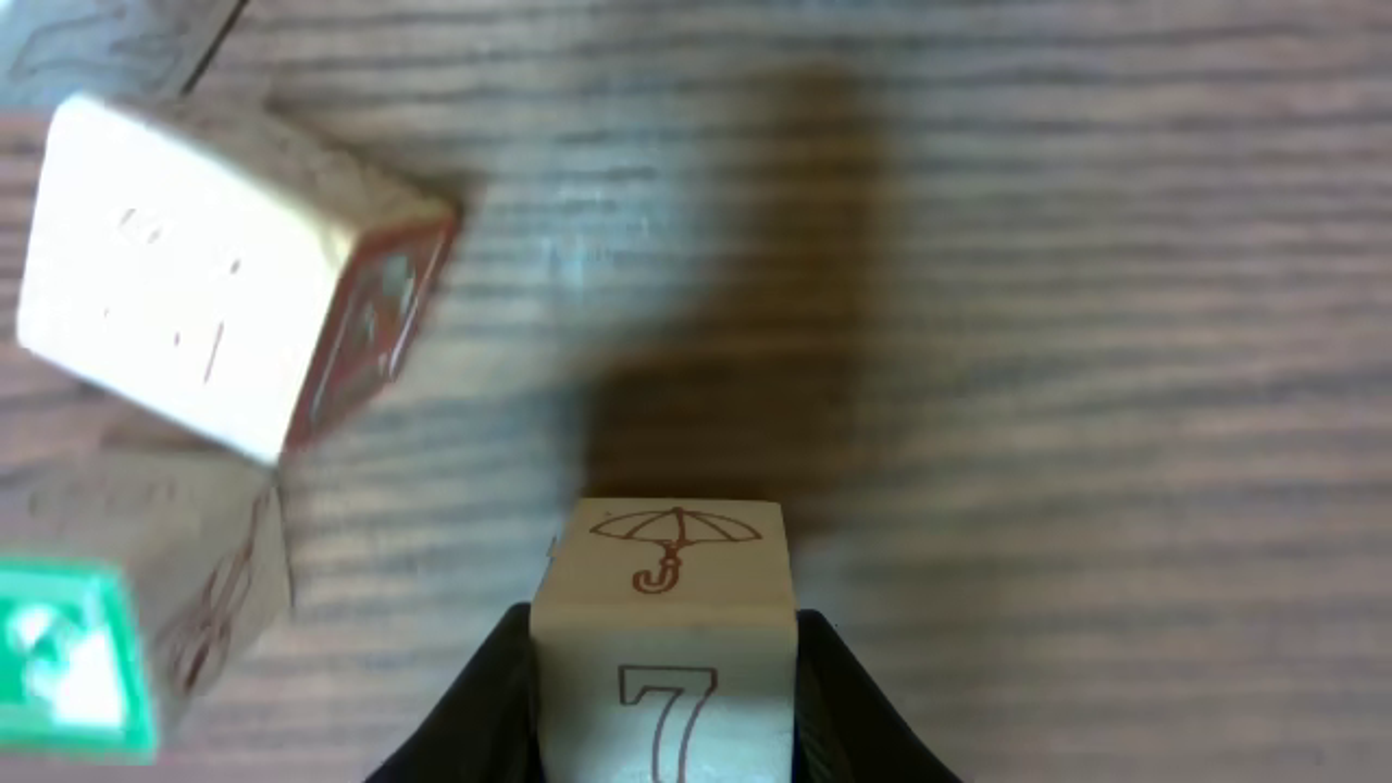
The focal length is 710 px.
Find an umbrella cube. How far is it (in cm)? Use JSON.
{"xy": [664, 607], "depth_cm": 7.7}
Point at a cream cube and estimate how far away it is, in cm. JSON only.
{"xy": [142, 536], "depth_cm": 9.2}
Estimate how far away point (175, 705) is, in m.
0.10
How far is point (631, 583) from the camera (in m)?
0.08
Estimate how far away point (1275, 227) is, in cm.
9.0
